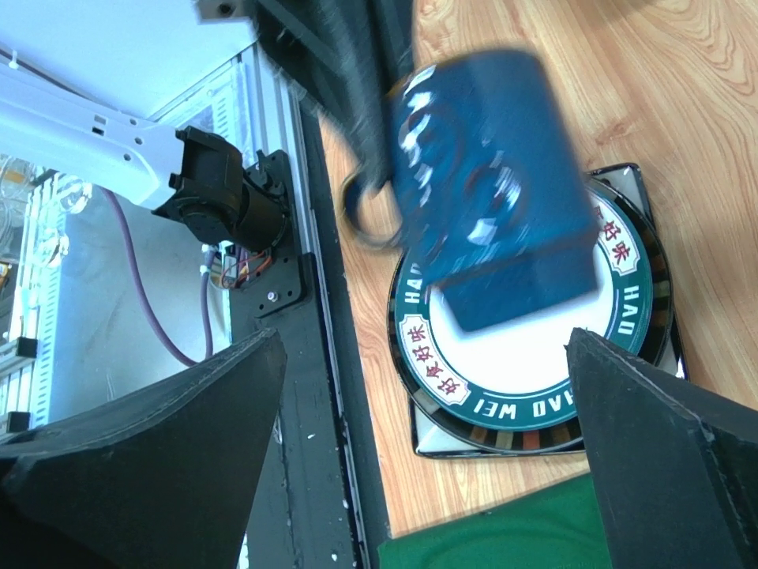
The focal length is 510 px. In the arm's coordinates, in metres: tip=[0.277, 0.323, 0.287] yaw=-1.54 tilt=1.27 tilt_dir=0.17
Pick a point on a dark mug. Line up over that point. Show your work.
Dark mug: at (486, 180)
Where the gripper would land: (579, 420)
Gap right in the image ~ 0.025 m, ignoring height (the point only appears left of the landing spot because of the viewpoint)
Gap up in the image ~ 0.040 m
Image right, in the arm's axes = (cos(yaw), sin(yaw)) = (cos(-1.54), sin(-1.54)) = (0.031, -1.000)
Image up, in the arm's axes = (-sin(yaw), cos(yaw)) = (1.000, 0.031)
Move = gap right * image right + gap up * image up = 0.025 * (0.031, -1.000) + 0.040 * (1.000, 0.031) = (0.041, -0.024) m
Goal = tip + move = (0.277, 0.323) + (0.041, -0.024) = (0.318, 0.299) m
Distance to move = sqrt(0.041**2 + (-0.024)**2) = 0.048 m
Lined up already (within 0.02 m)? 0.048 >= 0.02, so no
